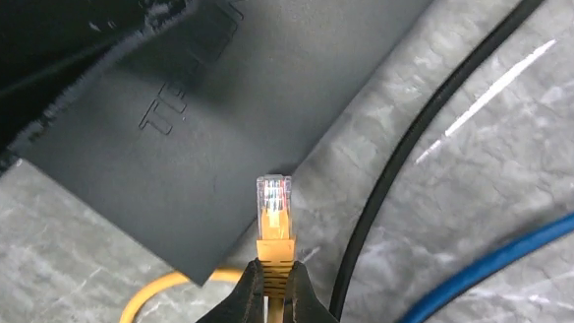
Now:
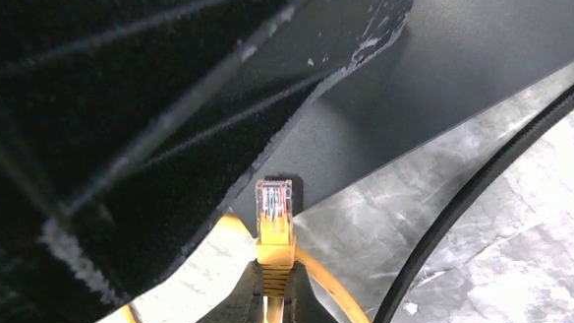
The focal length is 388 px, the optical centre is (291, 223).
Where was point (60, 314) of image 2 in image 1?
moved
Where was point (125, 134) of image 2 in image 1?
out of view
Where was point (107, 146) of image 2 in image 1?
out of view
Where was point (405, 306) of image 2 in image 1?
hidden
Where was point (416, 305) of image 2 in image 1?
hidden
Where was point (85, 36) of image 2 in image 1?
out of view
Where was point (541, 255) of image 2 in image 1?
[395, 219]
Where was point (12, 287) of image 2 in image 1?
out of view
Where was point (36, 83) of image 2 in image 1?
out of view
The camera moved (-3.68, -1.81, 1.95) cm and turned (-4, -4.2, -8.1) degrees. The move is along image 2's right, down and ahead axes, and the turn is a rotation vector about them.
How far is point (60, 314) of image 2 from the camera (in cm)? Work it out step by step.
In image 1: it moved, so can't triangulate
Depth by eye: about 4.1 cm
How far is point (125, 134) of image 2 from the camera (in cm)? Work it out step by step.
In image 1: out of view, so can't triangulate
Depth by eye: about 3.6 cm
